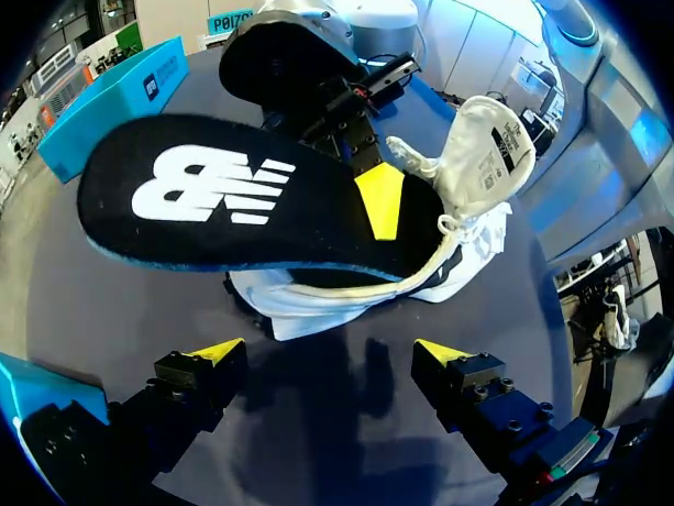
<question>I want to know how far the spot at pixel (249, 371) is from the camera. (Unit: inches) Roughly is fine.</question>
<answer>About 7 in</answer>
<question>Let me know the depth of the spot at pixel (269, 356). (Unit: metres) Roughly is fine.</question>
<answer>About 0.18 m</answer>
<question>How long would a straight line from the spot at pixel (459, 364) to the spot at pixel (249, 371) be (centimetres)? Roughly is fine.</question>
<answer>About 17 cm</answer>
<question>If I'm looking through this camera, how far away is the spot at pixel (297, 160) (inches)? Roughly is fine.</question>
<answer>About 4 in</answer>
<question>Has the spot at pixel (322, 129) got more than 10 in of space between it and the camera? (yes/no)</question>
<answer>No</answer>
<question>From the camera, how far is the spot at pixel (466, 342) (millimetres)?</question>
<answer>About 203 mm</answer>
